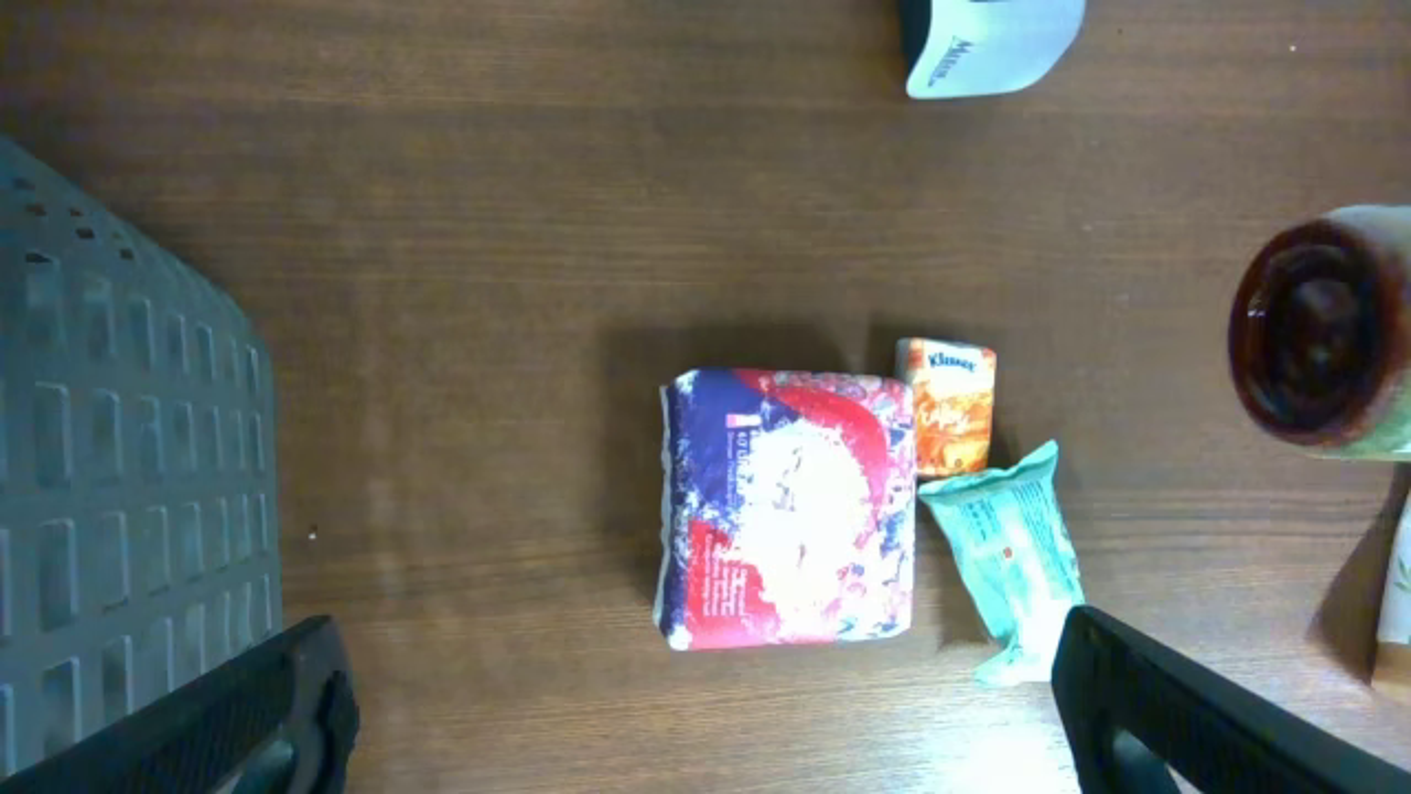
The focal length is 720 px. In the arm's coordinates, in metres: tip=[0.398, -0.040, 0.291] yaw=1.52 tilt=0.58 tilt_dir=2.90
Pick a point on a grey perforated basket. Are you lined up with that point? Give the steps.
Grey perforated basket: pixel (139, 517)
Where the gripper would land: (637, 518)
Gap right in the picture ≈ -0.171 m
Gap up in the picture ≈ 0.006 m
Picture right, in the arm's axes = (cos(yaw), sin(yaw)) = (cos(1.52), sin(1.52)) = (0.051, 0.999)
Picture up, in the arm's axes = (-sin(yaw), cos(yaw)) = (-0.999, 0.051)
Move = gap right · picture right + gap up · picture up = -0.171 · (0.051, 0.999) + 0.006 · (-0.999, 0.051) = (-0.015, -0.171) m
Target = tip + move = (0.398, -0.040) + (-0.015, -0.171) = (0.383, -0.211) m
Length of the move = √((-0.015)² + (-0.171)²) = 0.172 m
Lined up (within 0.02 m)? 0.172 ≥ 0.02, so no
